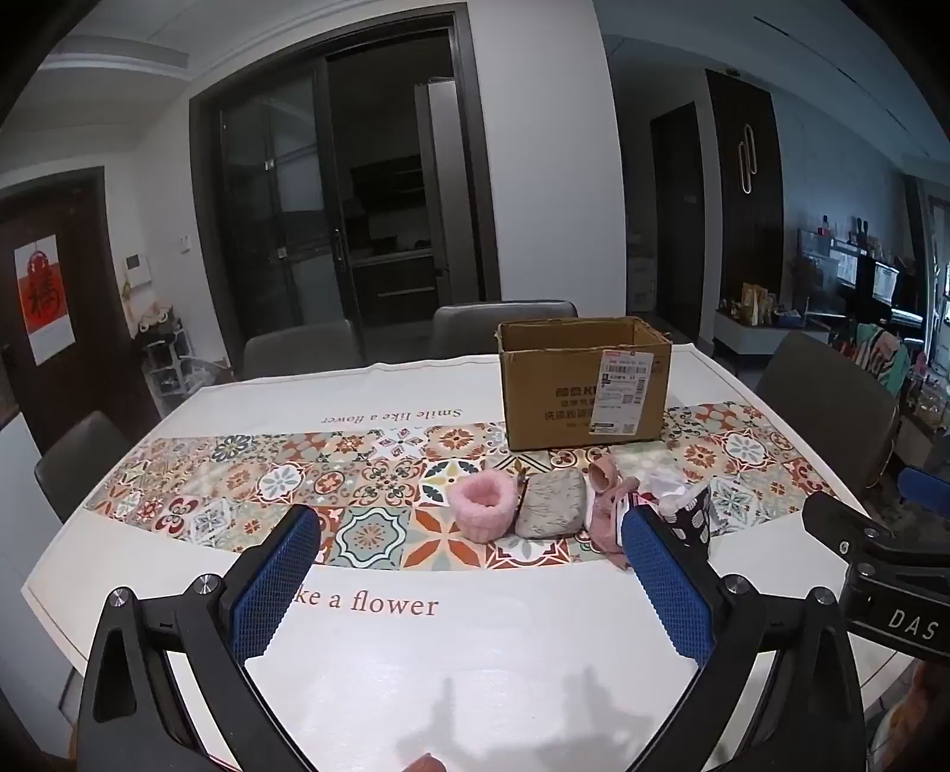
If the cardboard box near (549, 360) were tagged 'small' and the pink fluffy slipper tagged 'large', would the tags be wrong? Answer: yes
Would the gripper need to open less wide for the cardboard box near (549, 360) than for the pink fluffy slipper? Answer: no
